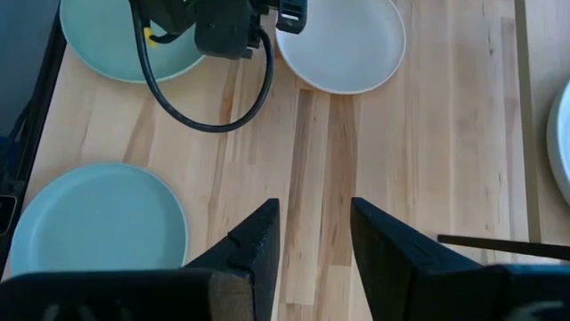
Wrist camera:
[request] How far is the white plate near x=343, y=54 displaced sideways from the gripper fingers?
[reply] 64 mm right or so.
[request] How far to go forward till I'm level with the white plate near x=343, y=54?
[reply] Close to 348 mm.
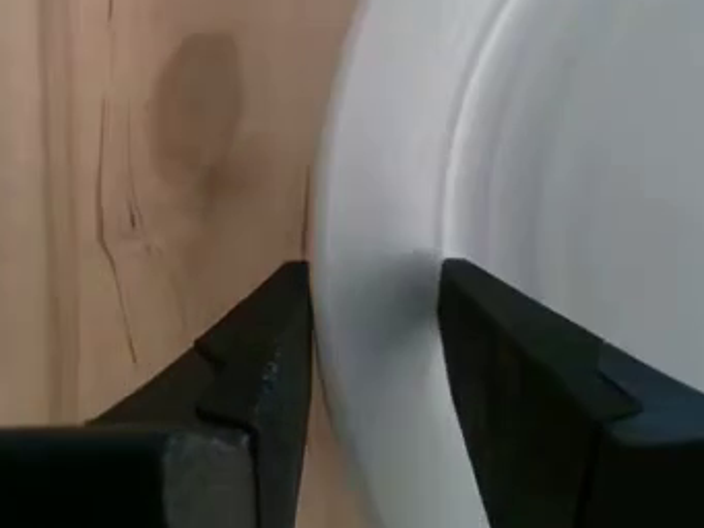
[request] How far is the white plate near x=655, y=104 displaced sideways from the gripper fingers?
[reply] 44 mm right or so.
[request] How far to go forward till I'm level with the white plate near x=655, y=104?
[reply] Close to 13 mm.
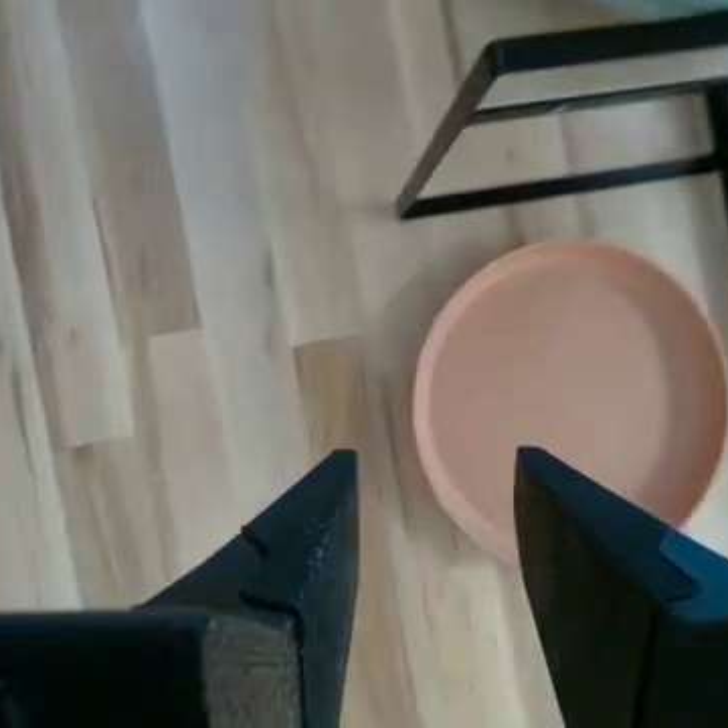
[request] How far is the plate near x=573, y=360 displaced sideways from the gripper fingers?
[reply] 101 mm right or so.
[request] How far to go forward till I'm level with the plate near x=573, y=360?
[reply] Close to 264 mm.
